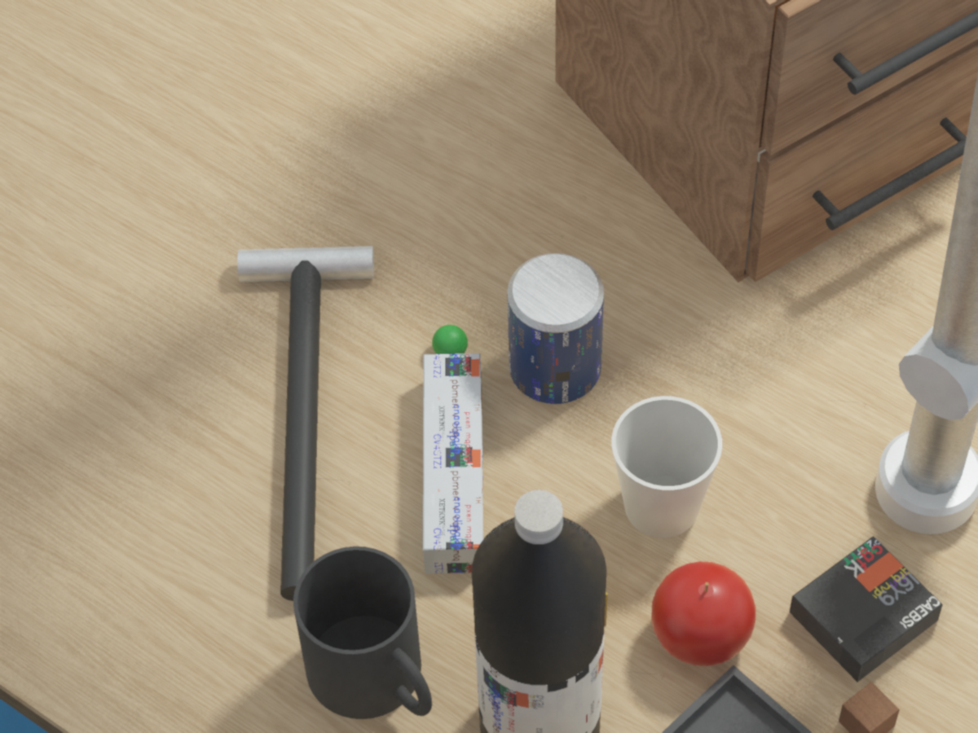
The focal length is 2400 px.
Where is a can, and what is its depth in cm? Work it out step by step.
Pixel: (555, 328)
Edges: (508, 329), (602, 329)
Size in the image = 602 − 508 = 94 px
Actual size ≈ 7.2 cm
Distance = focal length × actual size / size in the image = 2400 × 7.2 / 94 = 183.8 cm
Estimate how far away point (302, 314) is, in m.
1.927
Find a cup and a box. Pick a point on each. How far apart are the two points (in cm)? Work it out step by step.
Cup: at (665, 458), depth ≈ 184.8 cm
Box: at (865, 608), depth ≈ 176.8 cm
Difference in the image plane ≈ 17.8 cm
Depth difference = 184.8 − 176.8 = 8.0 cm
Straight-line distance = √(difference in the image plane² + depth difference²) = √(17.8² + 8.0²) = 19.5 cm
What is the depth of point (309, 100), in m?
2.084
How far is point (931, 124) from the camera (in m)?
1.940
